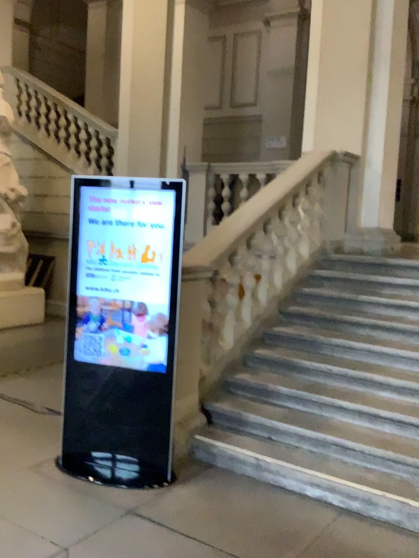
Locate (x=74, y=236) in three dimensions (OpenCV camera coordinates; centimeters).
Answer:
(-84, -27, 366)

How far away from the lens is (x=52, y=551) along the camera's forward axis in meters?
2.79

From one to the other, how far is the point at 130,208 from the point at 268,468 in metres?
1.79

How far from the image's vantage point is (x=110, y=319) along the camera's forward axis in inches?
144

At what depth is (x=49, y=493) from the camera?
11.0 feet

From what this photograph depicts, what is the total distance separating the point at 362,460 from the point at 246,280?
1.71m

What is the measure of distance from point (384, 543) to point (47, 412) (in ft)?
8.63

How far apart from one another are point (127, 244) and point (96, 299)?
15.9 inches

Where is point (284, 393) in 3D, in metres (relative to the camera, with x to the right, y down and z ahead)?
(0.54, 0.82, 4.31)

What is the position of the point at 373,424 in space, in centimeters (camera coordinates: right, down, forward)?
(104, 92, 384)

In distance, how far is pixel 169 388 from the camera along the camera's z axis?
12.0ft

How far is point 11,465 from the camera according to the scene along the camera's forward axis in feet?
12.0

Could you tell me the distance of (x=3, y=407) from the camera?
4629 mm

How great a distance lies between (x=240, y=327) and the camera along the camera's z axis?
4765mm

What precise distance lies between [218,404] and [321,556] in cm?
154

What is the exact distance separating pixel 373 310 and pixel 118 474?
2.52m

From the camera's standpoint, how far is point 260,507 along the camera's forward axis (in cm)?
336

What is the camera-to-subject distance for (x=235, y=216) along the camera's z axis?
185 inches
